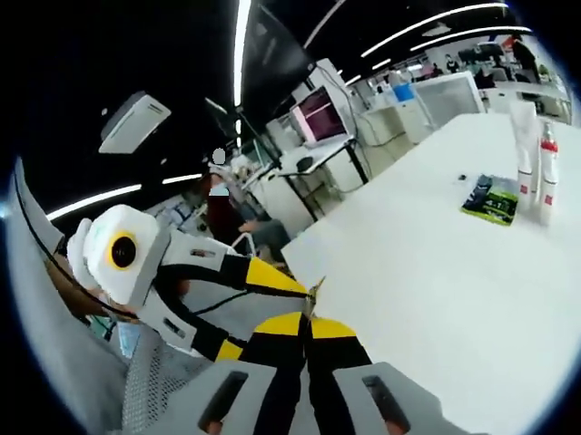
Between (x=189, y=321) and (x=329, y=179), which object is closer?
(x=189, y=321)

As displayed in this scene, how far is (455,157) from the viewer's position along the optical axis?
0.40 meters

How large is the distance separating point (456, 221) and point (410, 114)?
2.71 meters

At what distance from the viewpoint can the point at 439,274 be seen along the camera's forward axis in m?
0.22

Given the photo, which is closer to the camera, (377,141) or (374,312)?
(374,312)

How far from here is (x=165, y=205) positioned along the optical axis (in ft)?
13.52

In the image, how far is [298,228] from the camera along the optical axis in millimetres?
1954

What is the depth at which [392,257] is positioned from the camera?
30.1cm

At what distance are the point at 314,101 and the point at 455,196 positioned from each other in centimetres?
65.7

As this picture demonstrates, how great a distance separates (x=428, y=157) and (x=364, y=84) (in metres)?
5.44

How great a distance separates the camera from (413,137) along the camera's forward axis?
2.33 metres

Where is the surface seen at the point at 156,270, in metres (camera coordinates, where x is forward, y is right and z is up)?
(0.123, -0.122, -0.036)

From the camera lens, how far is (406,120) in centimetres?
220.9

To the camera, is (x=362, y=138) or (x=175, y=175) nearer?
(x=362, y=138)

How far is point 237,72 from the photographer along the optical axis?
215.6cm

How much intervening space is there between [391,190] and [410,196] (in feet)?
0.25

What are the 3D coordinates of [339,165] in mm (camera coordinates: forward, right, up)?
(2023, 401, 689)
